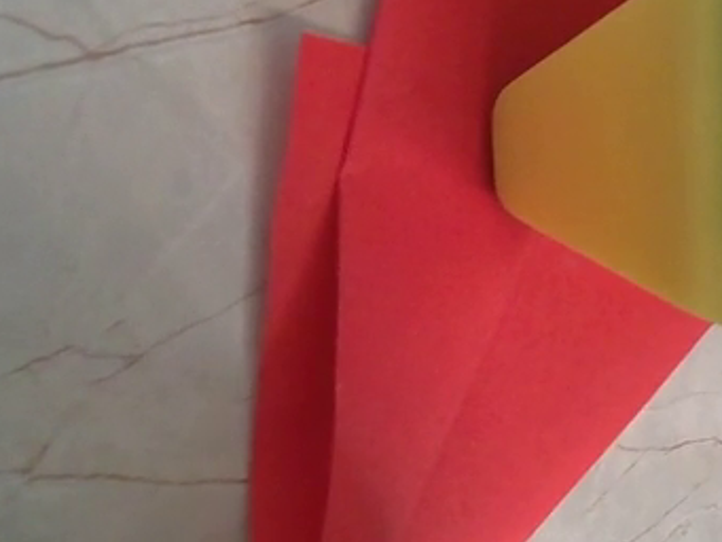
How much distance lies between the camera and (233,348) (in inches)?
3.65

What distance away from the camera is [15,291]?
0.080 metres

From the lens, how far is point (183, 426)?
0.298 feet

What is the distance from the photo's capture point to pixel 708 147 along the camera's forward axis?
0.229ft

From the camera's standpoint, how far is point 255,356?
9.4cm

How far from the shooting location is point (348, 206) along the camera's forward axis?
96 millimetres

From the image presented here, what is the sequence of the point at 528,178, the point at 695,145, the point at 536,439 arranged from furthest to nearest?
the point at 536,439, the point at 528,178, the point at 695,145

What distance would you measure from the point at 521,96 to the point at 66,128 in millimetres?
49

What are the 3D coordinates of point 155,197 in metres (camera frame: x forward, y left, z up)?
(0.086, 0.020, 0.007)

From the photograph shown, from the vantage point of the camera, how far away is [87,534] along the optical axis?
0.087m

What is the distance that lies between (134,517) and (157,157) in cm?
3.7

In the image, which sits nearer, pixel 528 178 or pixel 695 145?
pixel 695 145

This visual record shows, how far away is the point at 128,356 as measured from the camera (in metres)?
0.087

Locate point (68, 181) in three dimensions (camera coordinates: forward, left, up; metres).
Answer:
(0.082, 0.027, 0.008)

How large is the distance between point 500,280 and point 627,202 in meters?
0.032

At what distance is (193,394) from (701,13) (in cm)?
6.2

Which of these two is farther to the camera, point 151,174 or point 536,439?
point 536,439

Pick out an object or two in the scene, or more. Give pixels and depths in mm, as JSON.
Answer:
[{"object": "red paper", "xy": [449, 360], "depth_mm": 108}]
